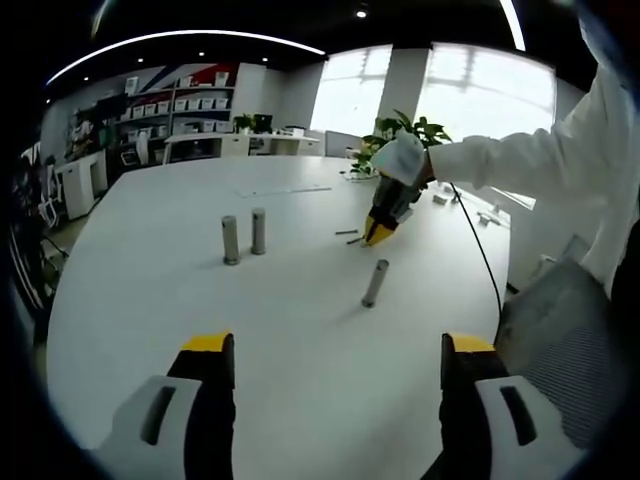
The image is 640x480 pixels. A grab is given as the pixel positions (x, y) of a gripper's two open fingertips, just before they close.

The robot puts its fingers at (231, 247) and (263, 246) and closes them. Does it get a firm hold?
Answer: No

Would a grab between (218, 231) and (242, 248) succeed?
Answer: Yes

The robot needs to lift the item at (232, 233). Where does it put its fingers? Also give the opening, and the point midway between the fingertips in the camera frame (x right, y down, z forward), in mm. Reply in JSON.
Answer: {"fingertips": [[214, 241], [244, 238]], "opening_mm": 42, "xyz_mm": [-138, -6, 256]}

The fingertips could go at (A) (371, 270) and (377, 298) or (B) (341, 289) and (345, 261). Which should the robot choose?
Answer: A

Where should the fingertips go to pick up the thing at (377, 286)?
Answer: [[351, 283], [397, 284]]

